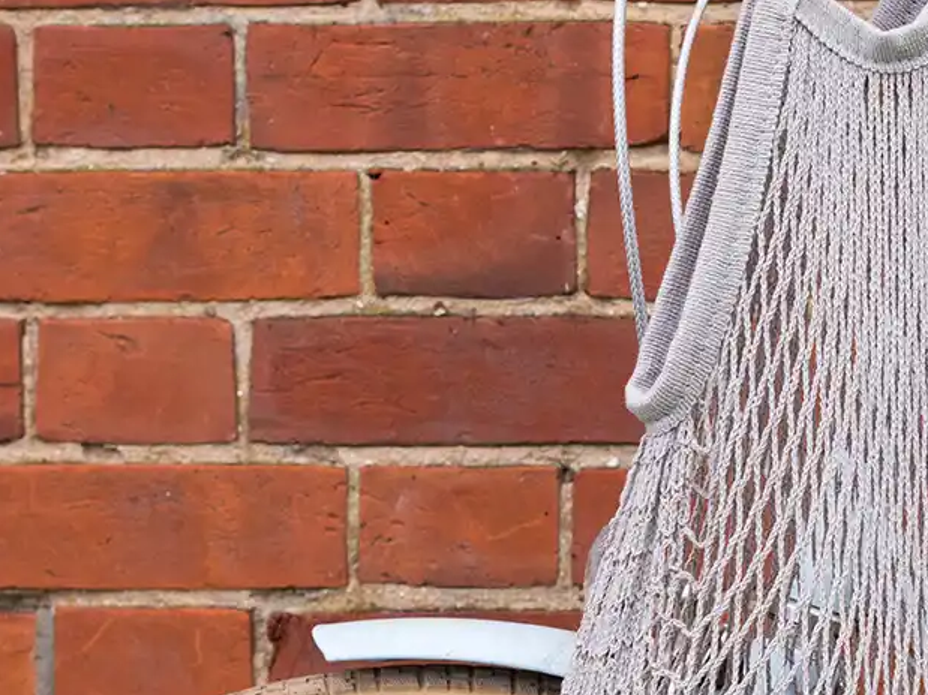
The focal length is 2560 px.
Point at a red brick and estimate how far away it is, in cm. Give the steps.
Pixel: (450, 84)
Endpoints: (248, 90), (664, 81)
Size in the image = √((664 - 248)² + (90 - 81)²) = 416 px
Actual size ≈ 22.0 cm
Depth = focal length × actual size / size in the image = 2560 × 22.0 / 416 = 135.4 cm
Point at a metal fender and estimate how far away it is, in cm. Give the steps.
Pixel: (444, 644)
Endpoints: (312, 638), (570, 647)
Size in the image = √((570 - 312)² + (647 - 638)²) = 258 px
Actual size ≈ 11.3 cm
Depth = focal length × actual size / size in the image = 2560 × 11.3 / 258 = 112.1 cm
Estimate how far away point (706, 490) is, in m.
0.94
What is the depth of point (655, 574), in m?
0.94
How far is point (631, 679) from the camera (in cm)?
94.3
